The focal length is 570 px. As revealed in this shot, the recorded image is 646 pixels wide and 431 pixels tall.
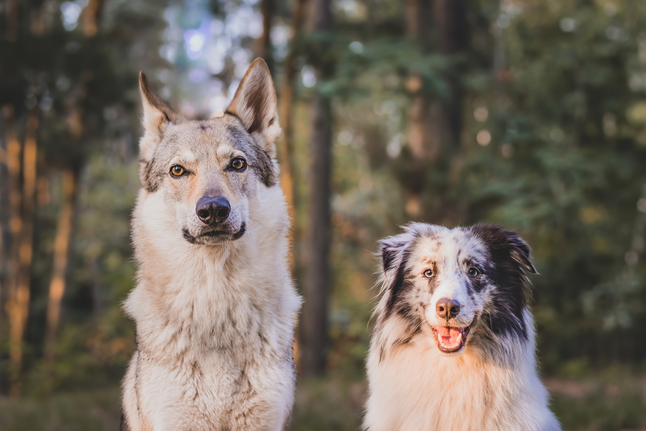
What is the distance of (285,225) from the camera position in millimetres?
3703

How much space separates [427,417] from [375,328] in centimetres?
67

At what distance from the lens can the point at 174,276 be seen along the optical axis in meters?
3.46

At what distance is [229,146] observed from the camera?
142 inches

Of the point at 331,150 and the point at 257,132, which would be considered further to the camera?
the point at 331,150

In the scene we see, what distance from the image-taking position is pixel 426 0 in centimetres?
1185

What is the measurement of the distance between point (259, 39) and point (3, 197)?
295 inches

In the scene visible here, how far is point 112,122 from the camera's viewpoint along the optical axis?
37.7 ft

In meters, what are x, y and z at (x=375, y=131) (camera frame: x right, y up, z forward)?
(1.72, 2.78, 18.80)

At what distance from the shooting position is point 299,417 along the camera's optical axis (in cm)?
719

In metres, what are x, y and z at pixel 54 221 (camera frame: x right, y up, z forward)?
(-7.66, -0.18, 16.22)

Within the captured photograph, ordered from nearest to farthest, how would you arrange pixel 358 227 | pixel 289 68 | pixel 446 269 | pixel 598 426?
pixel 446 269 → pixel 598 426 → pixel 289 68 → pixel 358 227

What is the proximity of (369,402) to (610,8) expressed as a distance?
1261 centimetres

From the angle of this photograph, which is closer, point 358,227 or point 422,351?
point 422,351

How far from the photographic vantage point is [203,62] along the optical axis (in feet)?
60.6

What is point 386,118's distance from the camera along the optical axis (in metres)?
21.8

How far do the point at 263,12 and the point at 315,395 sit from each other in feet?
22.1

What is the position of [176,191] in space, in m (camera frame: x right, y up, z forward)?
(-0.89, 0.15, 3.46)

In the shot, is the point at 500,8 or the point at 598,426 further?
the point at 500,8

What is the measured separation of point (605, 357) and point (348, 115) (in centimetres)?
1165

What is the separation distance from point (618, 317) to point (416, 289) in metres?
9.70

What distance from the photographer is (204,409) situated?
3.17 metres

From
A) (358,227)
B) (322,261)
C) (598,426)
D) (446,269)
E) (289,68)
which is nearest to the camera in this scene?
(446,269)
